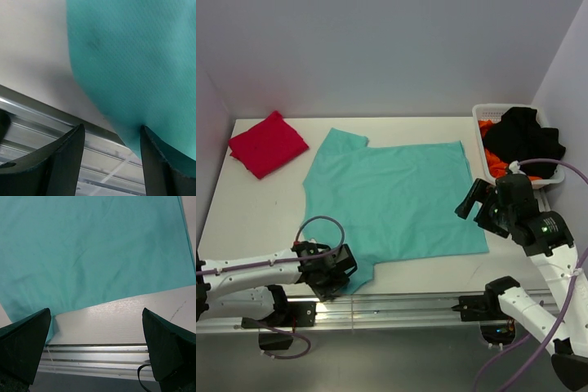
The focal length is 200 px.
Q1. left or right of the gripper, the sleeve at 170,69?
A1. right

